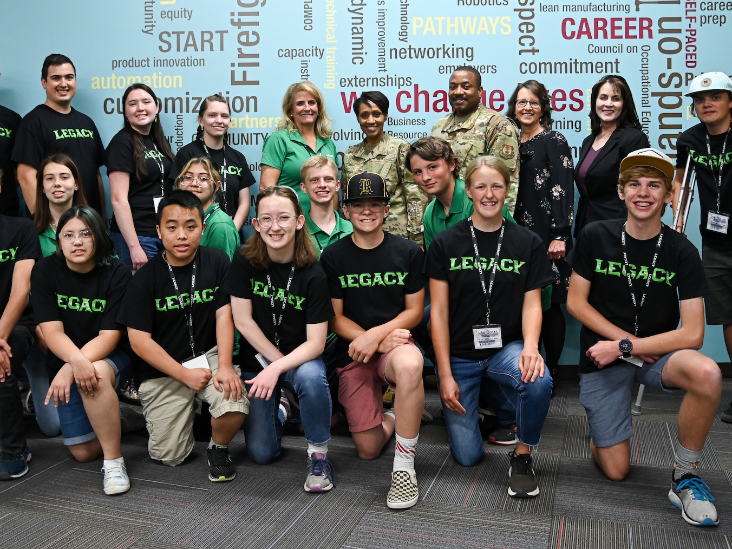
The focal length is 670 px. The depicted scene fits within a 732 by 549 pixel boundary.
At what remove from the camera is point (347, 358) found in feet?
9.42

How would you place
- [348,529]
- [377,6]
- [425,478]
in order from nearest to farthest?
[348,529] → [425,478] → [377,6]

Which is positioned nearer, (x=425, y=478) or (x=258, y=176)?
(x=425, y=478)

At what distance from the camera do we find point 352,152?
3708mm

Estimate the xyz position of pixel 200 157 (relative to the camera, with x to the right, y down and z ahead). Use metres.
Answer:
(-0.84, -0.59, 3.36)

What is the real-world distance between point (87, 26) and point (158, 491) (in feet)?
9.75

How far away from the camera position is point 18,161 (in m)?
3.63

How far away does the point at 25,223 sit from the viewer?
299cm

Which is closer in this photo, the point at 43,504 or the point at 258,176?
the point at 43,504

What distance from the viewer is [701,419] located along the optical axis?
240 centimetres

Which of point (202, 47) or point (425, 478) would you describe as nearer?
point (425, 478)

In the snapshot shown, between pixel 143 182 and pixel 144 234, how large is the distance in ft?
0.96

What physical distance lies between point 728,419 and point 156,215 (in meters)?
3.09

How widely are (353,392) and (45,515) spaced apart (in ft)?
4.07

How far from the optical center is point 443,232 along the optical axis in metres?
2.78

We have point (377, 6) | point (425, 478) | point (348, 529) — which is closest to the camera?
point (348, 529)

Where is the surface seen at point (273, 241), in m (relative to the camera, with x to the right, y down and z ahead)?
(-0.37, -0.13, 2.66)

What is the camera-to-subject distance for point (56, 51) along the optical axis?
4.04 meters

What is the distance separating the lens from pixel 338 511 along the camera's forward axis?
7.76ft

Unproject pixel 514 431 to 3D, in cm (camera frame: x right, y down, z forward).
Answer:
(66, 71, 312)

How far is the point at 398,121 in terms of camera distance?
13.5 ft

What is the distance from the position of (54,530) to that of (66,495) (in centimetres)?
30

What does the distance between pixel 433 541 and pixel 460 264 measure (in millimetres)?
1070
